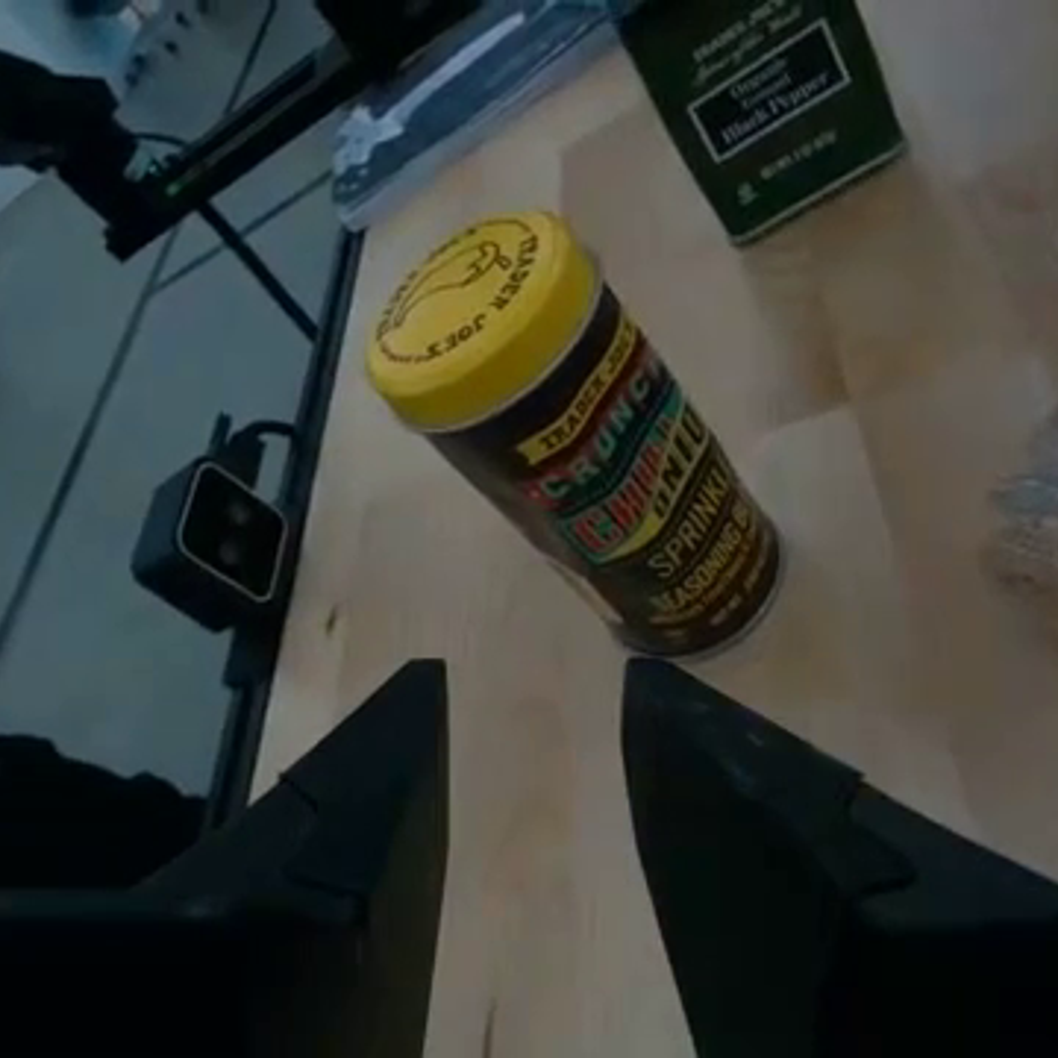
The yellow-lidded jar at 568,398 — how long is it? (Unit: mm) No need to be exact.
115 millimeters.
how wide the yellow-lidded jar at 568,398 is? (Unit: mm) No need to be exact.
46 millimeters.
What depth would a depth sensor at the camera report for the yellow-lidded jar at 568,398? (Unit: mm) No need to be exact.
181 millimeters.
